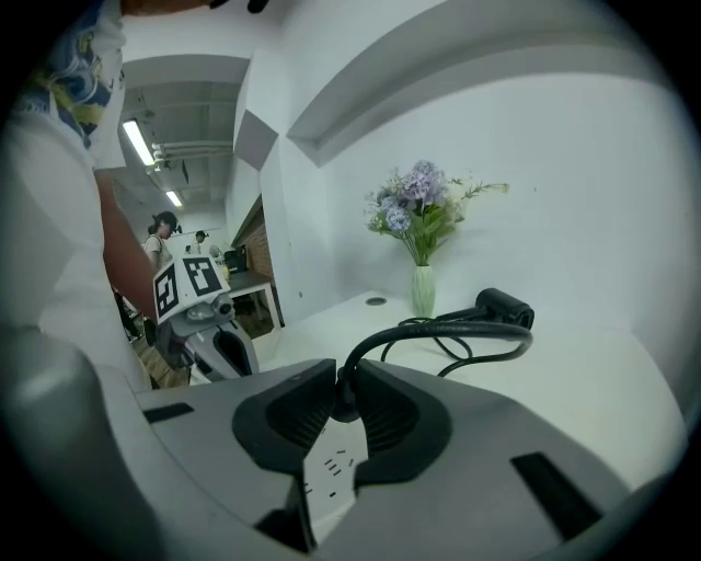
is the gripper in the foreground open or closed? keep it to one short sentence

it's mostly closed, with its tips pinched around a black cable.

Calculate the distance from the surface at x=353, y=194 to the surface at x=474, y=345. (Unit: m)

0.621 metres

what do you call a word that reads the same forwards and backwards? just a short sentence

it's called a palindrome.

the depth at the point at x=343, y=403? (Unit: m)

0.098 metres

How far apart, point to point, are the surface at x=352, y=296 and the point at x=343, y=403? (Unit: m)

0.666 metres

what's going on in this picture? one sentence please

a gripper holds a black cable near a white power strip, with a vase of flowers on a white table and people in the background.

Tell me the distance from the camera to the surface at x=352, y=296. (Unit: m)

0.764 metres

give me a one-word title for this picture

workspace

